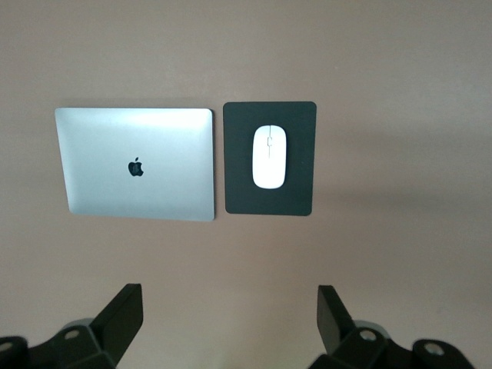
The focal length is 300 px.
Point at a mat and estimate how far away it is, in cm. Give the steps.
Pixel: (237, 165)
Opposite edges: (269, 101), (269, 214)
Span in the image = 214 - 101 = 113 px
Real span ~ 20.7 cm
Depth = focal length * real span / span in the image = 300 * 20.7 / 113 = 55.0 cm
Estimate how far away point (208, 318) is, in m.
0.644
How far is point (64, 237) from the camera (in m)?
0.629
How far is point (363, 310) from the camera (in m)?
0.601
